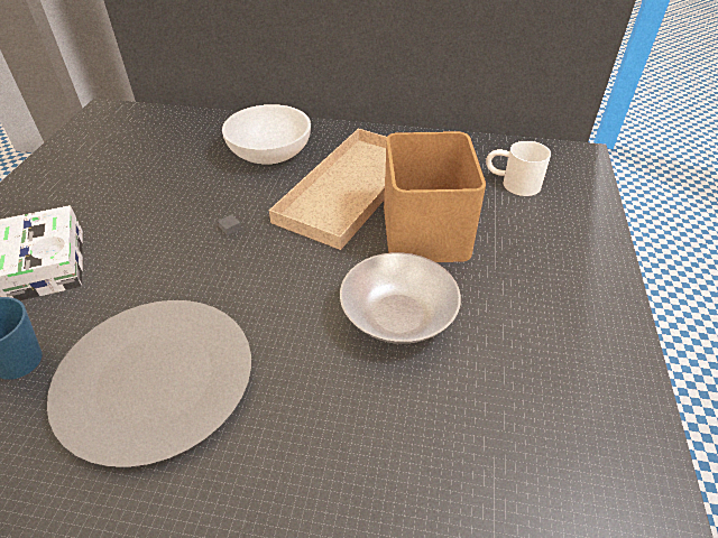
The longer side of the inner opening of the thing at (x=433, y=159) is 15.3 centimetres.
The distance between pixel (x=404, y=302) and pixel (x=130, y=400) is 39.4 centimetres.
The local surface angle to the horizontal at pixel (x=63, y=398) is 8 deg.
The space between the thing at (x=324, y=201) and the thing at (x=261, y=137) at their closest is 5.0 centimetres.
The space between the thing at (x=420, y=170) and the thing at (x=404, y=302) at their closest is 2.5 centimetres.
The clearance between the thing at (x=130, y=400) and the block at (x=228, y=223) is 16.4 centimetres.
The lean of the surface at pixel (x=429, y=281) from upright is 42 deg.
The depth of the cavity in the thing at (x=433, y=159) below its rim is 13.5 centimetres.
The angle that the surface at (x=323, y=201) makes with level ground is 0 deg.
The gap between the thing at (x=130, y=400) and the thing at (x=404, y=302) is 13.6 centimetres.
